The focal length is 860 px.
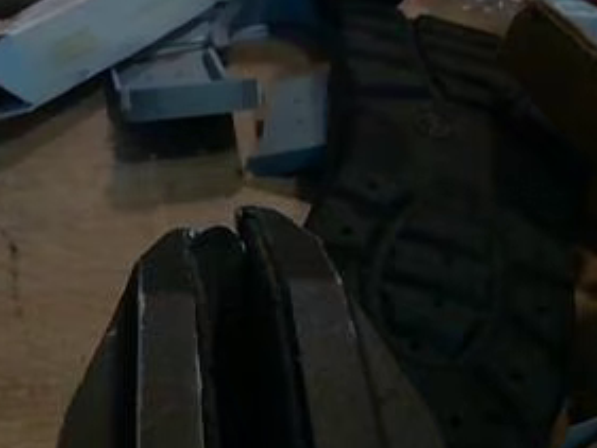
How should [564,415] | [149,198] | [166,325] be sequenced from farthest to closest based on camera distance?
[149,198]
[564,415]
[166,325]

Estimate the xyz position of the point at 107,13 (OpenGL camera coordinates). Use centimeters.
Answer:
(-7.5, 8.2, -32.9)

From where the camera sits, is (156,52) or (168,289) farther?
(156,52)

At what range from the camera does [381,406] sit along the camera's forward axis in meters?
0.075

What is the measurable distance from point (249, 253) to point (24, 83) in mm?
232

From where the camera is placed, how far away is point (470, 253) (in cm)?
24.4

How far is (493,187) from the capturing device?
26.9 cm

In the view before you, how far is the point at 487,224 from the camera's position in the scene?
10.05 inches

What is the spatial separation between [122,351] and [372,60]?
0.247 m

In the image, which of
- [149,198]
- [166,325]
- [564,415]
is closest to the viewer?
[166,325]

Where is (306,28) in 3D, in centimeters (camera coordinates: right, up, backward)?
(0.4, 8.9, -39.5)

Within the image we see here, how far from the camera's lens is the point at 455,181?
0.875ft

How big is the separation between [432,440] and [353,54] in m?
0.249

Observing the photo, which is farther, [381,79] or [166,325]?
[381,79]

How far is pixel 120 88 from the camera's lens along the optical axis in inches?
12.91

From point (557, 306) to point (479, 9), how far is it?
0.612ft

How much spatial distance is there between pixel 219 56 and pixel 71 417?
0.297m

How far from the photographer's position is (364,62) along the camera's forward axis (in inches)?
12.13

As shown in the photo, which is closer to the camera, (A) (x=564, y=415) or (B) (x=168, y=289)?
(B) (x=168, y=289)

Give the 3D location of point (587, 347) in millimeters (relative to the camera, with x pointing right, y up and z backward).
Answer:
(71, -30, -237)

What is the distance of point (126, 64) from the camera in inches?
13.42

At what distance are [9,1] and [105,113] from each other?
0.095m

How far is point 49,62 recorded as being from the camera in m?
0.305
